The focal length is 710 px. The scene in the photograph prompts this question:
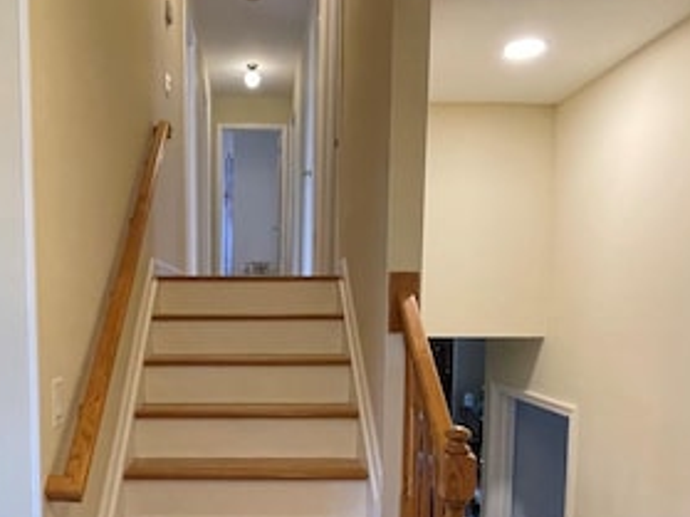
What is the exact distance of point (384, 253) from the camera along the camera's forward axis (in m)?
2.48

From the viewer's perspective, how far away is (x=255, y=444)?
2594 millimetres

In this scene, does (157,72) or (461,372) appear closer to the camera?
(157,72)

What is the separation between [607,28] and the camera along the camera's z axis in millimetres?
2876

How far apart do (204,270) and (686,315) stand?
3.78 metres

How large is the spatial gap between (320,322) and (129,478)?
1.18m

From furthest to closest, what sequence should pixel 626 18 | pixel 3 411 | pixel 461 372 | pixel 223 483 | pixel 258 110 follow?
pixel 258 110
pixel 461 372
pixel 626 18
pixel 223 483
pixel 3 411

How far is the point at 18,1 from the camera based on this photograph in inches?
58.2

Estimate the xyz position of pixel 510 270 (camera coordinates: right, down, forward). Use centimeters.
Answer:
(84, 9, 393)

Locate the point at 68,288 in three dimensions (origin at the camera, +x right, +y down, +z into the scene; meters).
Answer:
(-0.71, 0.08, 1.75)

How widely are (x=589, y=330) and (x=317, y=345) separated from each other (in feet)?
4.29

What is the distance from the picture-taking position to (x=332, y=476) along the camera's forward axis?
2390 millimetres

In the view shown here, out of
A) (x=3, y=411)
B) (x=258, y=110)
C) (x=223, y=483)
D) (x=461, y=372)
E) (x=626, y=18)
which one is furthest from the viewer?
(x=258, y=110)

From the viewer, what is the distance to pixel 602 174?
3.45m

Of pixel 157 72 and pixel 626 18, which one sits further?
pixel 157 72

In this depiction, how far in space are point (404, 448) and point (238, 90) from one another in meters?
6.36

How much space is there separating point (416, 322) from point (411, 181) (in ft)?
1.58

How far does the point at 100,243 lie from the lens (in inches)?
85.1

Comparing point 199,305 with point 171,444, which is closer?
point 171,444

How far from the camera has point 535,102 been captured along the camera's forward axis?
3.93 m

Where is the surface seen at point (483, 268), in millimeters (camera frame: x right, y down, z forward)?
(698, 78, 3894)

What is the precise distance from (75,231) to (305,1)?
432cm

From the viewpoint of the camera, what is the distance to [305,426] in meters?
2.65
